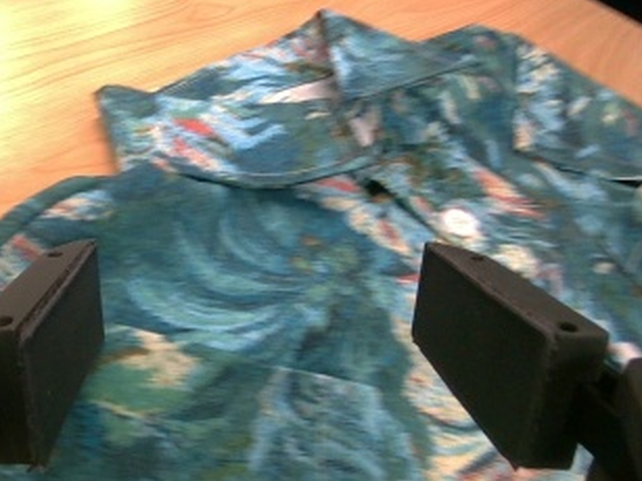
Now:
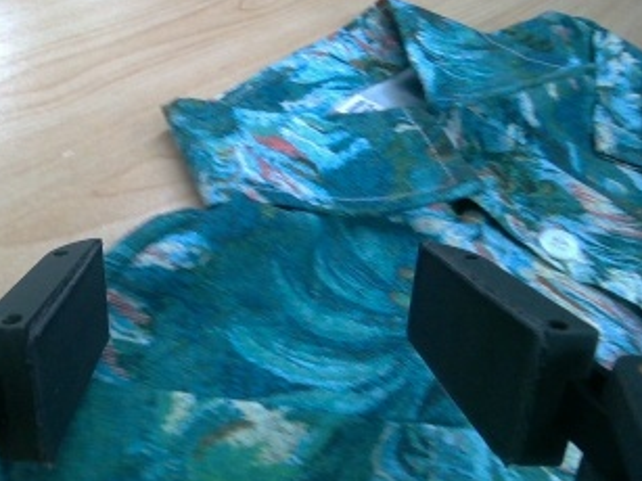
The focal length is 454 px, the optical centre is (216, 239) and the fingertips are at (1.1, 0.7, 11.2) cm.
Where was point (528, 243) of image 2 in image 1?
[429, 221]
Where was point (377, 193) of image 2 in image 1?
[282, 169]
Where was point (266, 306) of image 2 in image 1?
[167, 263]
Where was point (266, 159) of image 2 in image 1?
[181, 138]
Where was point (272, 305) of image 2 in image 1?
[173, 263]
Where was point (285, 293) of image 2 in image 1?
[187, 253]
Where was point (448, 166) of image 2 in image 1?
[345, 145]
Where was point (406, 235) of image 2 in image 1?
[311, 209]
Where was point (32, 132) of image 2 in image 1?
out of view
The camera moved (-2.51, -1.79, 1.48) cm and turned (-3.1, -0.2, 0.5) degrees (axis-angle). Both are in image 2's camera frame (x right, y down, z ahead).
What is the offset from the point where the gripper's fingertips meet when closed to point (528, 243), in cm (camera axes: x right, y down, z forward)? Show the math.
Same point in image 1: (429, 221)
Lens distortion: small
Without the rotation = (429, 221) rotated by (3.1, 0.2, -0.5) degrees = (431, 194)
Shift in x = 431 - 528 = -97 px
Pixels from centre = 431 - 216 = 215 px
Depth = (focal length × move right - pixels from centre × move ahead) / shift = (454 × (-2.51) - 215 × 1.48) / (-97) = (-1139.54 - 318.2) / (-97) = -1457.74 / (-97) = 15.0 cm
Right of the camera = (x - centre x) × depth / focal length = (528 - 216) × 15.0 / 454 = 10.3 cm
Down from the camera = (y - centre y) × depth / focal length = (243 - 239) × 15.0 / 454 = 0.1 cm
From the fingertips = (right, down, depth) - fingertips = (10.3, 0.1, 15.0) - (1.1, 0.7, 11.2) = (9.2, -0.6, 3.8) cm
Between the fingers? no
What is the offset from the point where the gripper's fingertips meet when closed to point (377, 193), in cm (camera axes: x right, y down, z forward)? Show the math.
Same point in image 1: (282, 169)
Lens distortion: small
Without the rotation = (282, 169) rotated by (3.1, 0.2, -0.5) degrees = (284, 143)
Shift in x = 284 - 377 = -93 px
Pixels from centre = 284 - 216 = 68 px
Depth = (focal length × move right - pixels from centre × move ahead) / shift = (454 × (-2.51) - 68 × 1.48) / (-93) = (-1139.54 - 100.64) / (-93) = -1240.18 / (-93) = 13.3 cm
Right of the camera = (x - centre x) × depth / focal length = (377 - 216) × 13.3 / 454 = 4.7 cm
Down from the camera = (y - centre y) × depth / focal length = (193 - 239) × 13.3 / 454 = -1.3 cm
From the fingertips = (right, down, depth) - fingertips = (4.7, -1.3, 13.3) - (1.1, 0.7, 11.2) = (3.6, -2.0, 2.1) cm
Between the fingers? no
